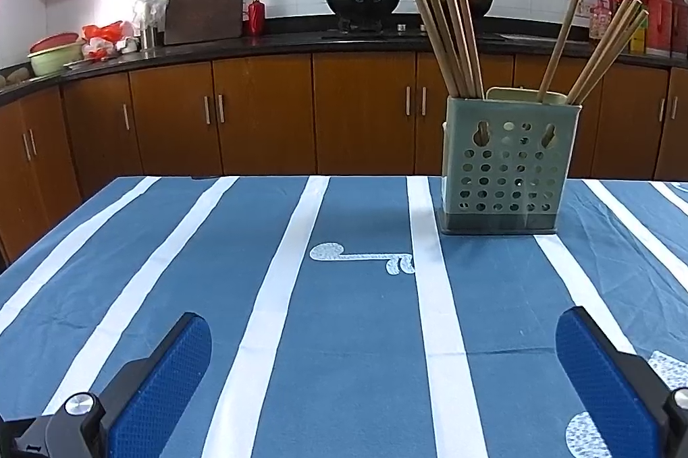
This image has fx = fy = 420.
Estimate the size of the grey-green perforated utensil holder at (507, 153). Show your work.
Actual size ≈ 15.6 cm
Edge pixels: (504, 234), (514, 88)
Size in the image = √((514 - 504)² + (234 - 88)²) = 146 px
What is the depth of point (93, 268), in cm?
33.9
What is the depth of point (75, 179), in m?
1.499
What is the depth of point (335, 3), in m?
1.555
